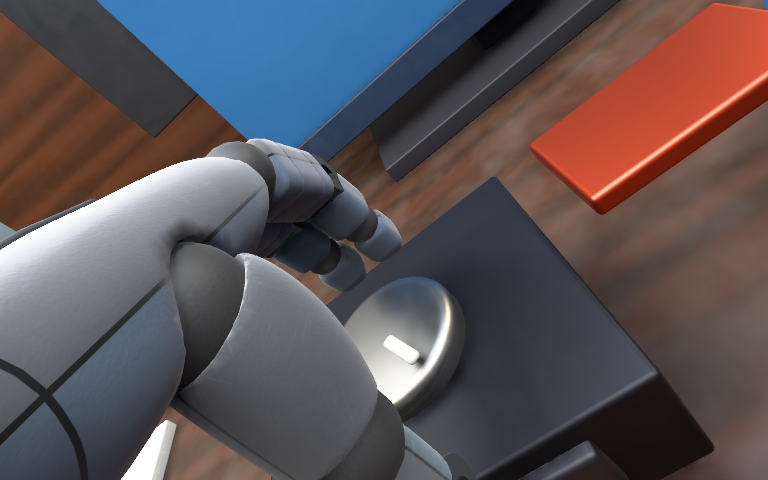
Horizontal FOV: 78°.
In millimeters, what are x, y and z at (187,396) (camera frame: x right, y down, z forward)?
(-29, 23, 69)

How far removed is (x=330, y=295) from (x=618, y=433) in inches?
11.41

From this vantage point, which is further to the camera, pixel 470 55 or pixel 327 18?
pixel 470 55

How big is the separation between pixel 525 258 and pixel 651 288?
0.084 meters

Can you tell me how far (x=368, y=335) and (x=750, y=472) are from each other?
5.26 inches

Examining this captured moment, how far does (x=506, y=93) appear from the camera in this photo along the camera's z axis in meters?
0.417

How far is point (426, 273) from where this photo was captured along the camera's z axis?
0.202 metres

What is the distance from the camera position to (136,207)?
7.2cm

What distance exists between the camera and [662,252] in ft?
0.727

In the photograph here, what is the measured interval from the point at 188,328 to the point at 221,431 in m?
0.018

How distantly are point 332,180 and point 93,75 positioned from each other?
34.6cm

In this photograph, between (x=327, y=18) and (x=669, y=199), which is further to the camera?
(x=327, y=18)

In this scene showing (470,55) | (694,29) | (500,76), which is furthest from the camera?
(470,55)

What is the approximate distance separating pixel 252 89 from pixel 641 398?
38.4 cm

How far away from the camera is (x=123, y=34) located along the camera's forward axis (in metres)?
0.378

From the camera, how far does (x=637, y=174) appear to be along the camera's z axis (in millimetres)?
129

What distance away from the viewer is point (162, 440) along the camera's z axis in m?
0.405

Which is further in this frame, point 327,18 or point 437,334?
point 327,18

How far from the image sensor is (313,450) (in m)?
0.076

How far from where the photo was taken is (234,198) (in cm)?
9.1

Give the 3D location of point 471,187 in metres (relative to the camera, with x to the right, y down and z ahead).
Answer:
(0.067, -0.040, 0.360)

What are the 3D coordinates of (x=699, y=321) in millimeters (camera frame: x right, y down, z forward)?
(128, 33, 192)

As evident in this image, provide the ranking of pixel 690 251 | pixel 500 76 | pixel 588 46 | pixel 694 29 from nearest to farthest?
pixel 694 29 → pixel 690 251 → pixel 588 46 → pixel 500 76
